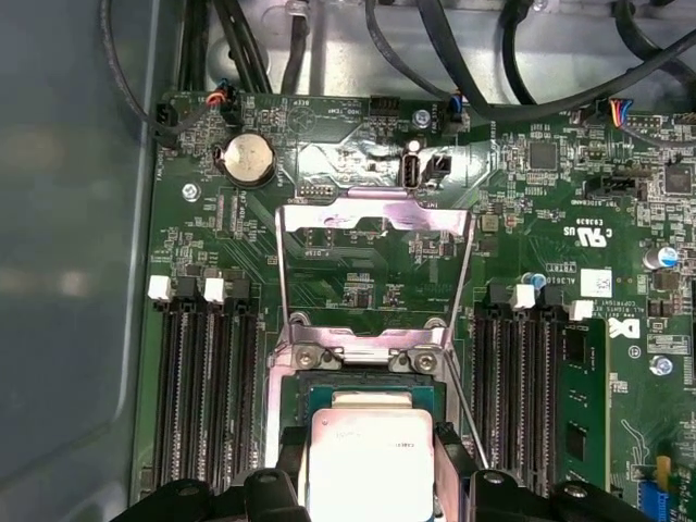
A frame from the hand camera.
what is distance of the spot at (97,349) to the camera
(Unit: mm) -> 148 mm
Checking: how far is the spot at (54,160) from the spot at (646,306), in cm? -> 22.0 cm
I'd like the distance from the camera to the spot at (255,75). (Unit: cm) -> 19.4 cm
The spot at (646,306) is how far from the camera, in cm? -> 17.7 cm
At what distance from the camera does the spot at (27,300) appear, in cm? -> 11.4 cm
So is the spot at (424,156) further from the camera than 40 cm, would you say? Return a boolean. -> false
